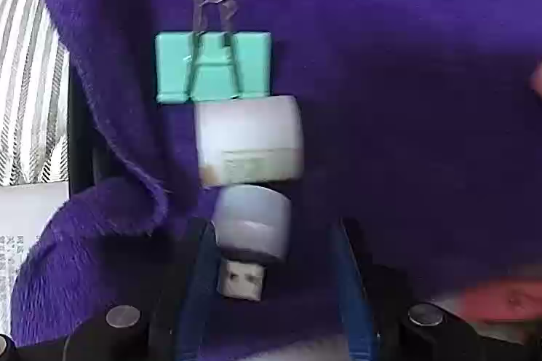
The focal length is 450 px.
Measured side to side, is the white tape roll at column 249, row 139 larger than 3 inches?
no
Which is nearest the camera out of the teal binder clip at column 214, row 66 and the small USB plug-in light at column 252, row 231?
the small USB plug-in light
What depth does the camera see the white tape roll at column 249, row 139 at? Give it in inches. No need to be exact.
about 5 inches
